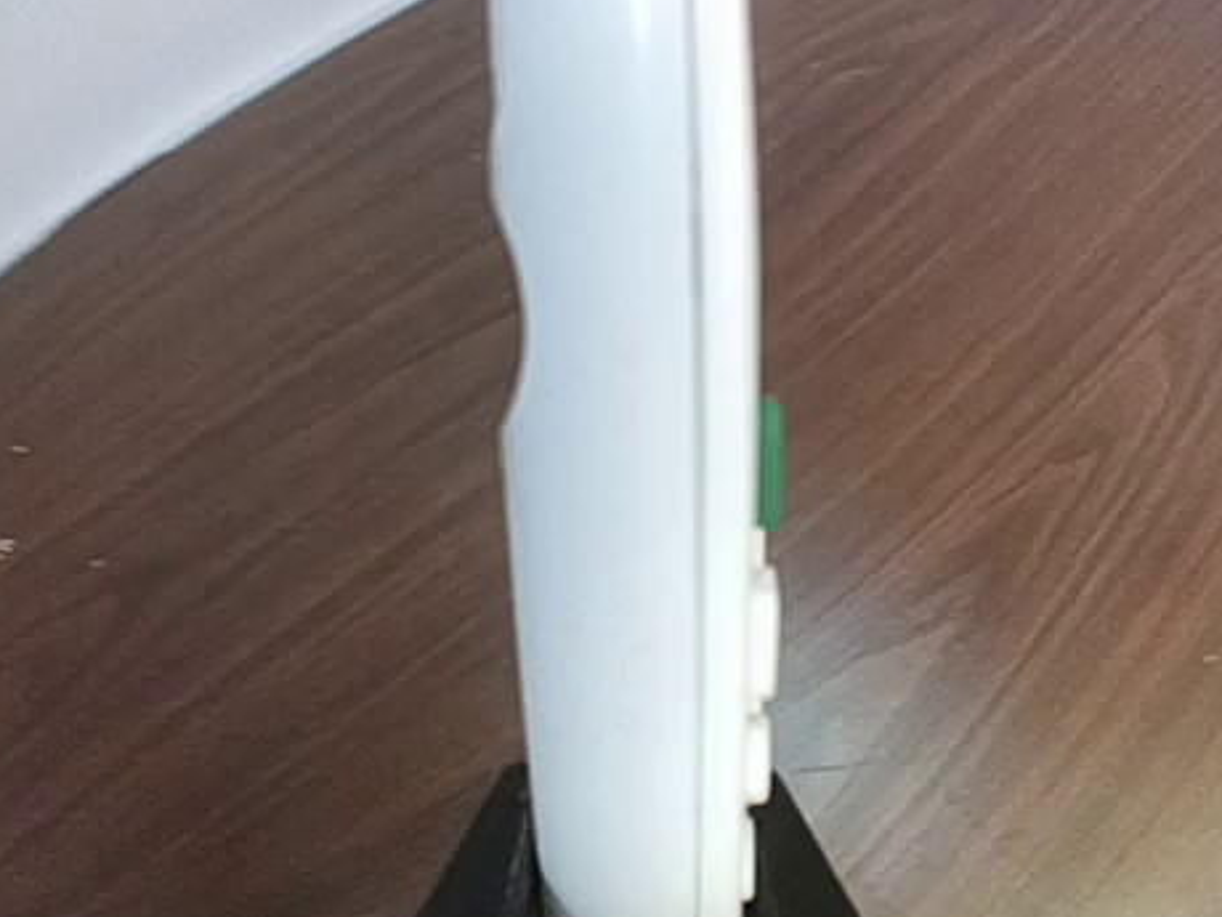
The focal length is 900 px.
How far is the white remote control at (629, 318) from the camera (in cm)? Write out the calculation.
Actual span ≈ 1.6 cm
Edge pixels: (524, 324), (755, 313)
Span in pixels = √((755 - 524)² + (324 - 313)²) = 231 px
Distance from the camera = focal length × actual span / span in pixels = 900 × 1.6 / 231 = 6.2 cm
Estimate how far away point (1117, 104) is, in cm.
38.0
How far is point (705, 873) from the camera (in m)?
0.06
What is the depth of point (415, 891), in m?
0.23
